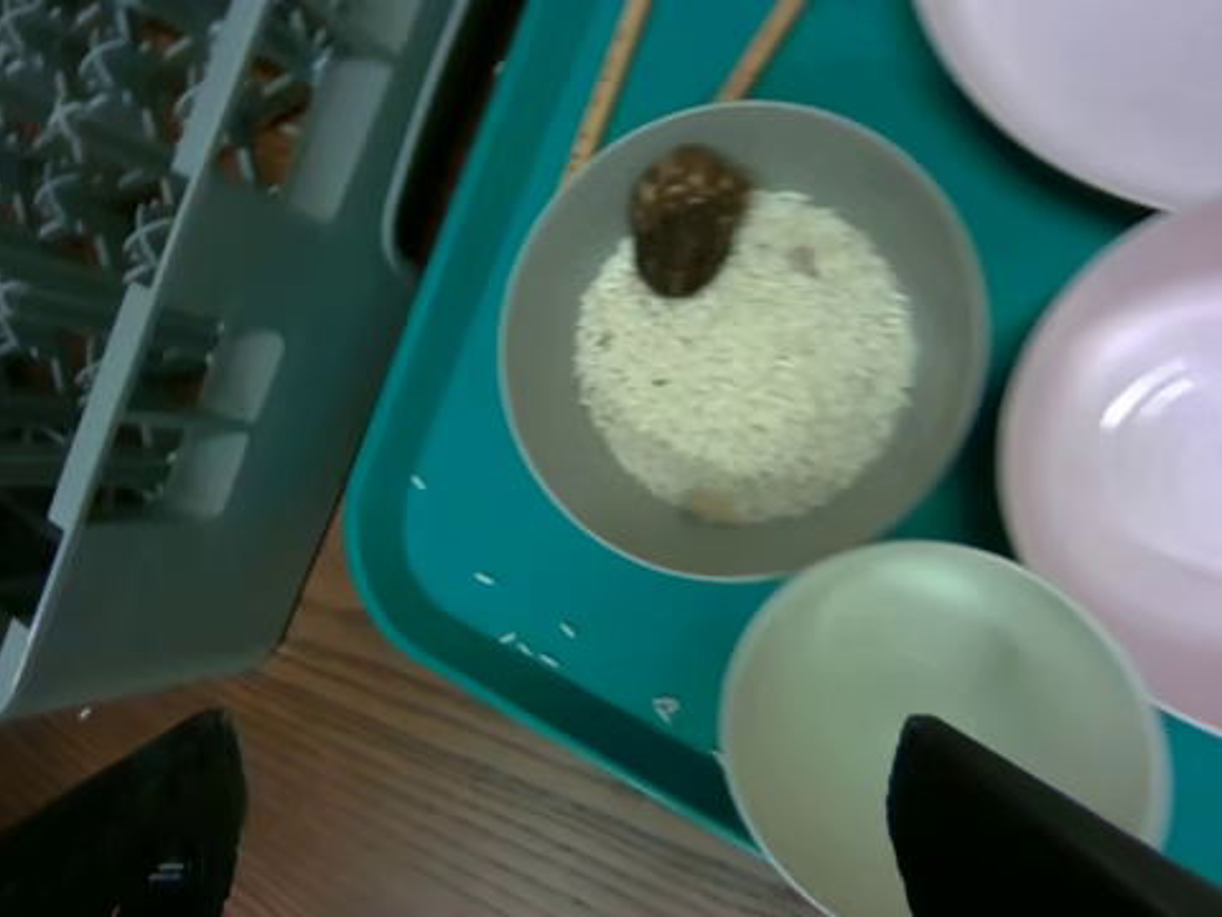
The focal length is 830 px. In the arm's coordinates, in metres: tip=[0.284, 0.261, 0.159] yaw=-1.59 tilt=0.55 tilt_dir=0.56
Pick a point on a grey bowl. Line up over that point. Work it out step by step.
Grey bowl: at (810, 154)
Spot straight below the gripper: (738, 586)
Error right in the image ≈ 0.023 m
Error up in the image ≈ 0.114 m
Image right, in the arm's axes = (cos(yaw), sin(yaw)) = (cos(-1.59), sin(-1.59)) = (-0.019, -1.000)
Image up, in the arm's axes = (-sin(yaw), cos(yaw)) = (1.000, -0.019)
Move = error right × image right + error up × image up = 0.023 × (-0.019, -1.000) + 0.114 × (1.000, -0.019) = (0.114, -0.025) m
Goal = tip + move = (0.284, 0.261) + (0.114, -0.025) = (0.398, 0.236) m
Length of the move = √(0.114² + (-0.025)²) = 0.117 m
Lined up already (within 0.02 m)? 0.117 ≥ 0.02, so no
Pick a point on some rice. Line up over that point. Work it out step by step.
Rice: at (749, 380)
Spot straight below the gripper: (738, 586)
Error right in the image ≈ 0.005 m
Error up in the image ≈ 0.060 m
Image right, in the arm's axes = (cos(yaw), sin(yaw)) = (cos(-1.59), sin(-1.59)) = (-0.019, -1.000)
Image up, in the arm's axes = (-sin(yaw), cos(yaw)) = (1.000, -0.019)
Move = error right × image right + error up × image up = 0.005 × (-0.019, -1.000) + 0.060 × (1.000, -0.019) = (0.060, -0.006) m
Goal = tip + move = (0.284, 0.261) + (0.060, -0.006) = (0.344, 0.255) m
Length of the move = √(0.060² + (-0.006)²) = 0.060 m
Lined up already (within 0.02 m)? 0.060 ≥ 0.02, so no
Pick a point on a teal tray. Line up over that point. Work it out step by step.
Teal tray: at (477, 564)
Spot straight below the gripper: (738, 586)
Error right in the image ≈ -0.086 m
Error up in the image ≈ 0.003 m
Image right, in the arm's axes = (cos(yaw), sin(yaw)) = (cos(-1.59), sin(-1.59)) = (-0.019, -1.000)
Image up, in the arm's axes = (-sin(yaw), cos(yaw)) = (1.000, -0.019)
Move = error right × image right + error up × image up = -0.086 × (-0.019, -1.000) + 0.003 × (1.000, -0.019) = (0.005, 0.086) m
Goal = tip + move = (0.284, 0.261) + (0.005, 0.086) = (0.289, 0.347) m
Length of the move = √(0.005² + 0.086²) = 0.086 m
Lined up already (within 0.02 m)? 0.086 ≥ 0.02, so no
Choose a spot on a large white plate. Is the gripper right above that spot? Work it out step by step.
Large white plate: at (1185, 100)
Spot straight below the gripper: (738, 586)
Error right in the image ≈ 0.115 m
Error up in the image ≈ 0.129 m
Image right, in the arm's axes = (cos(yaw), sin(yaw)) = (cos(-1.59), sin(-1.59)) = (-0.019, -1.000)
Image up, in the arm's axes = (-sin(yaw), cos(yaw)) = (1.000, -0.019)
Move = error right × image right + error up × image up = 0.115 × (-0.019, -1.000) + 0.129 × (1.000, -0.019) = (0.127, -0.117) m
Goal = tip + move = (0.284, 0.261) + (0.127, -0.117) = (0.411, 0.144) m
Length of the move = √(0.127² + (-0.117)²) = 0.173 m
Lined up (within 0.02 m)? 0.173 ≥ 0.02, so no
